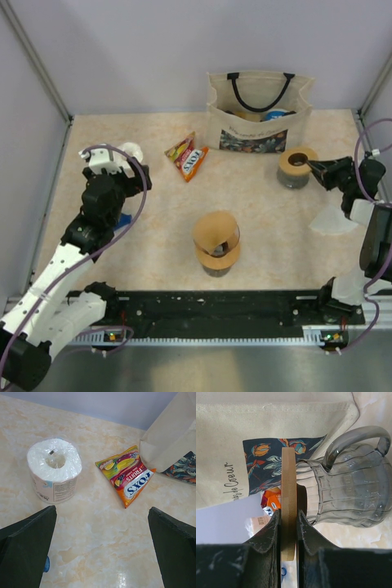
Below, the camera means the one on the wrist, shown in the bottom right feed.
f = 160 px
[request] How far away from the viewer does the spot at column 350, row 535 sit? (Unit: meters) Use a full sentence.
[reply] The spot at column 350, row 535 sits 0.260 m from the camera.
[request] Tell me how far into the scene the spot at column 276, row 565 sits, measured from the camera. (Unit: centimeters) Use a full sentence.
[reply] The spot at column 276, row 565 appears at a camera distance of 7.2 cm.
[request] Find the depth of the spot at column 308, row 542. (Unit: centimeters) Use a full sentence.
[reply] Relative to the camera, the spot at column 308, row 542 sits at a depth of 7.6 cm.
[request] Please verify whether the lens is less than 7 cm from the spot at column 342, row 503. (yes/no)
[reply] no
